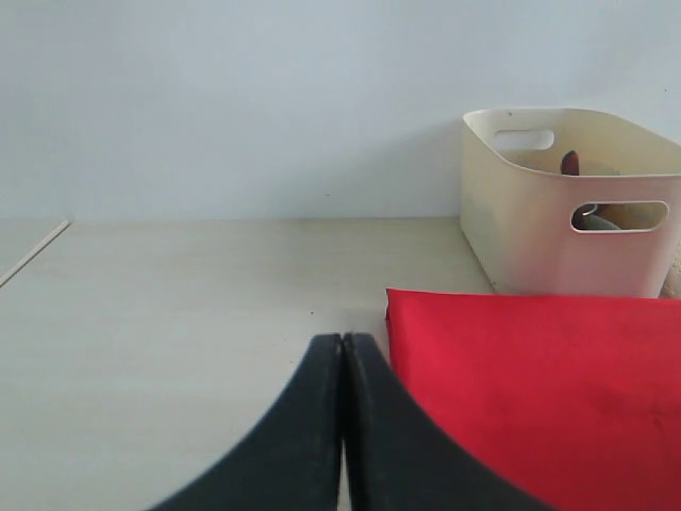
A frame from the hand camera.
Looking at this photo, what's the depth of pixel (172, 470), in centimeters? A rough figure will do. 35 centimeters
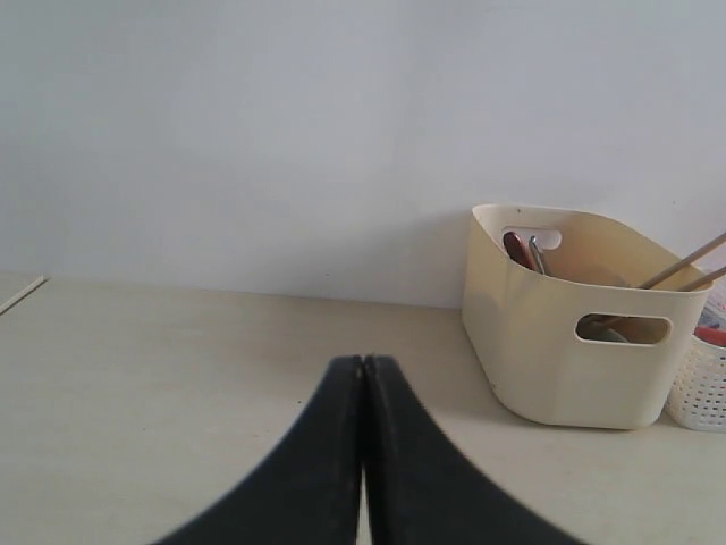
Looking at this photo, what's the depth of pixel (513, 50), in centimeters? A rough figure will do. 58 centimeters
